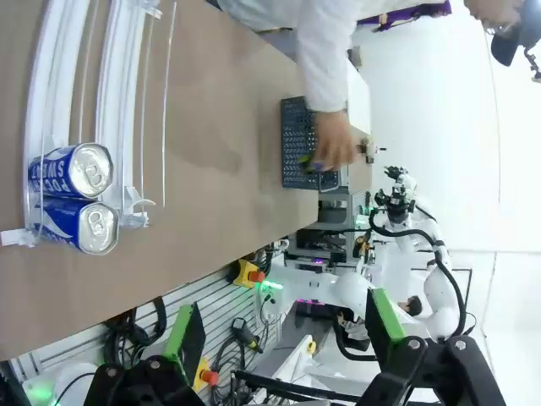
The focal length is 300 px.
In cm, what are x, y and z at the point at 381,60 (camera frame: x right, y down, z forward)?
(141.1, -211.5, 356.5)

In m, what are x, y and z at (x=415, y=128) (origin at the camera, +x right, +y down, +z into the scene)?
(1.783, -1.155, 3.533)

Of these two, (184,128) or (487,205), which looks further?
(487,205)

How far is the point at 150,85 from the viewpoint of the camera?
1.486ft

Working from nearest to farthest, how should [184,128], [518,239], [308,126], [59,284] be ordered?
[59,284] → [184,128] → [308,126] → [518,239]

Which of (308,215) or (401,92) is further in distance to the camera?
(401,92)

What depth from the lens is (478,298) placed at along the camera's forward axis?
3.424 m

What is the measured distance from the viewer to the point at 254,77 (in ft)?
2.464

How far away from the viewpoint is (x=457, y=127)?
10.668ft

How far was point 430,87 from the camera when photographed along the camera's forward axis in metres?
3.329

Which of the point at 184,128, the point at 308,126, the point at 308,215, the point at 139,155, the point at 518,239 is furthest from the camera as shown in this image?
the point at 518,239

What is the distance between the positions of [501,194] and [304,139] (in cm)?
350.3

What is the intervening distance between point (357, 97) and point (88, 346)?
10.362 feet

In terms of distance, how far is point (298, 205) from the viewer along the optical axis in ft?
3.559

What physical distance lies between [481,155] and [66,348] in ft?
13.558

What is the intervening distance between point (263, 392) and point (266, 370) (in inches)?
6.12

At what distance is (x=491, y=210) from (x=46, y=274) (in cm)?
416.1

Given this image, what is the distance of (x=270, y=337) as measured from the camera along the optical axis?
1.230 metres

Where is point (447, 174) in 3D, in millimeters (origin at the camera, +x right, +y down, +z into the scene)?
(2156, -549, 3416)

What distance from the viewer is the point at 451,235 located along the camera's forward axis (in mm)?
3509

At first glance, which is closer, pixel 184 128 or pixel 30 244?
pixel 30 244

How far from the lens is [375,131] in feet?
12.495

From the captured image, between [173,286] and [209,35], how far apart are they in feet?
1.721
